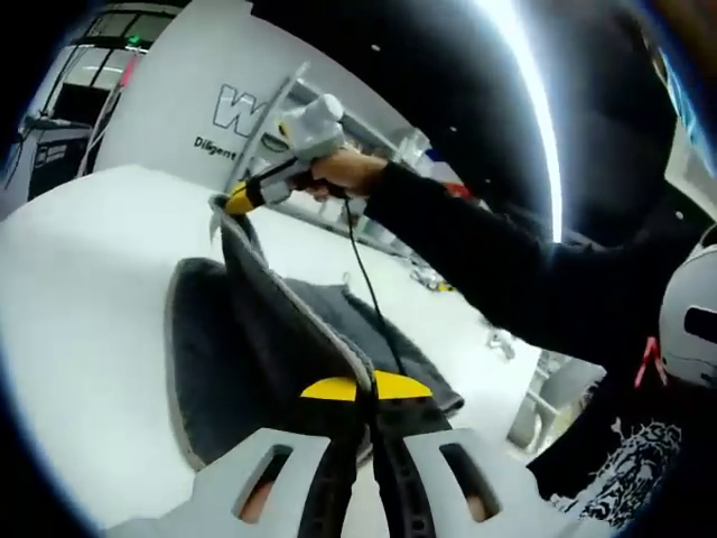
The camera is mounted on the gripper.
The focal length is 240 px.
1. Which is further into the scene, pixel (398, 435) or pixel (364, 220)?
pixel (364, 220)
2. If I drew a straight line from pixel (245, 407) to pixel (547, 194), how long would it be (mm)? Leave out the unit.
4532
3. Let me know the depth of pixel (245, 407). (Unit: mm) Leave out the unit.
146
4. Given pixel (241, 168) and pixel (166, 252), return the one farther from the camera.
pixel (241, 168)
